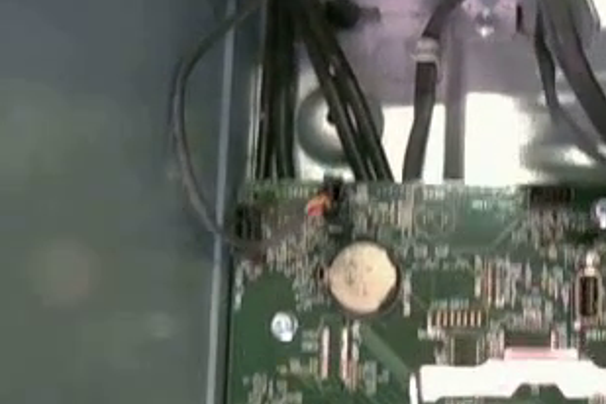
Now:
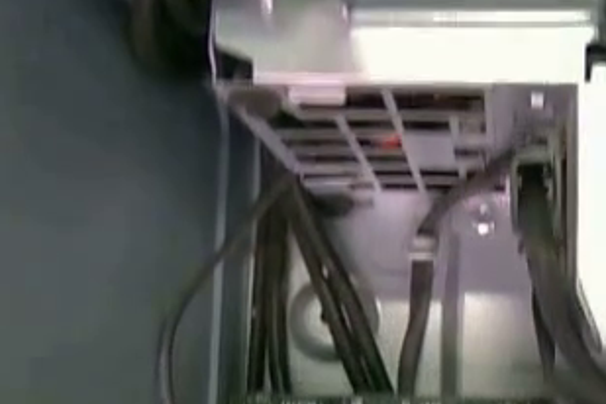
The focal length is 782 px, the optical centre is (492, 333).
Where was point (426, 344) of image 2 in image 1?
[430, 142]
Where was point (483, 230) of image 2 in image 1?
[485, 33]
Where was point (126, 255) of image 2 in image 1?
out of view
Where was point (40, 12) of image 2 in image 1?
out of view
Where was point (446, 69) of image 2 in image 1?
out of view
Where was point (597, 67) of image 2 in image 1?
out of view
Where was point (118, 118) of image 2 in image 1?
out of view
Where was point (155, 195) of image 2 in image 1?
out of view
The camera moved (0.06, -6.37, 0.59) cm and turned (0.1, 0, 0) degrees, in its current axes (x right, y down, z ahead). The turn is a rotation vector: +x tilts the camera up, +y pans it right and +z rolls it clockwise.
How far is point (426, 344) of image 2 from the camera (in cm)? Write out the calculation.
In image 1: (430, 142)
Lens distortion: small
Without the rotation = (430, 142) rotated by (-0.1, 0, 0) degrees = (430, 143)
Parallax in y = 143 - 344 = -201 px
Pixels from centre = 143 - 333 = -190 px
Depth = (focal length * move down - pixels from centre * move ahead) / parallax = (782 * (-6.37) - (-190) * 0.59) / (-201) = (-4981.34 - (-112.1)) / (-201) = -4869.24 / (-201) = 24.2 cm
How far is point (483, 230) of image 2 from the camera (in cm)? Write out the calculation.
In image 1: (485, 33)
Lens distortion: small
Without the rotation = (485, 33) rotated by (-0.1, 0, 0) degrees = (485, 35)
Parallax in y = 35 - 230 = -195 px
Pixels from centre = 35 - 333 = -298 px
Depth = (focal length * move down - pixels from centre * move ahead) / parallax = (782 * (-6.37) - (-298) * 0.59) / (-195) = (-4981.34 - (-175.82)) / (-195) = -4805.52 / (-195) = 24.6 cm
